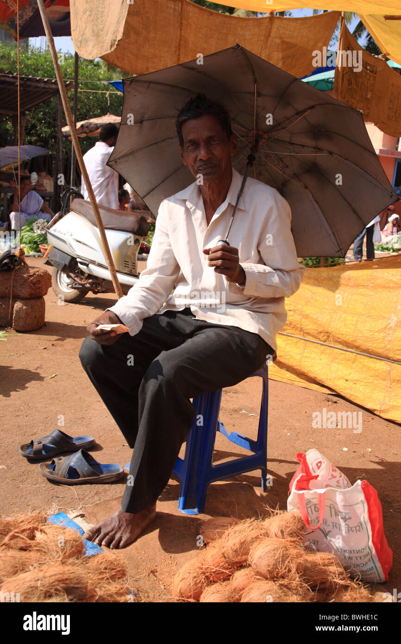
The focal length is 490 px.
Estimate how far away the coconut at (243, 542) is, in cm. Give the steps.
Opposite edges: (263, 521), (226, 561)
Real size ≈ 20.0 cm
Apparent size = √((263 - 226)² + (561 - 521)²) = 54 px
Distance from the camera = focal length · real size / apparent size = 490 · 20.0 / 54 = 181.5 cm
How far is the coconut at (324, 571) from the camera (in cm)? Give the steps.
Opposite edges: (296, 571), (346, 571)
Real size ≈ 17.5 cm
Apparent size = 346 - 296 = 50 px
Distance from the camera = focal length · real size / apparent size = 490 · 17.5 / 50 = 171.5 cm
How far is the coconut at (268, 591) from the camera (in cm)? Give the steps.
Opposite edges: (240, 599), (302, 599)
Real size ≈ 20.0 cm
Apparent size = 302 - 240 = 62 px
Distance from the camera = focal length · real size / apparent size = 490 · 20.0 / 62 = 158.1 cm
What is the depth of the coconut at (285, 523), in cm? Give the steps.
Opposite edges: (263, 523), (306, 527)
Real size ≈ 16.5 cm
Apparent size = √((306 - 263)² + (527 - 523)²) = 43 px
Distance from the camera = focal length · real size / apparent size = 490 · 16.5 / 43 = 188.0 cm
